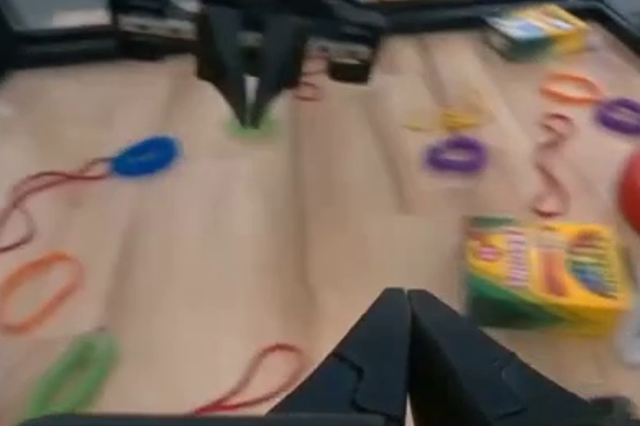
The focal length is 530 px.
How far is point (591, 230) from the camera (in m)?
0.351
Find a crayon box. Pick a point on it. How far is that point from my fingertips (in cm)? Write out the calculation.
Where the fingertips would meet: pixel (415, 307), depth ≈ 10.9 cm
Crayon box: pixel (550, 274), depth ≈ 32.1 cm
Forward = object depth - fingertip depth = 32.1 - 10.9 = 21.2 cm
Right of the fingertips ≈ 10.2 cm
Down from the fingertips ≈ 1.6 cm
Straight-line distance = √(forward² + right² + down²) = √(21.2² + 10.2² + 1.6²) = 23.6 cm
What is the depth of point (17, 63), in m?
0.626
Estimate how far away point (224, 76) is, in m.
0.336
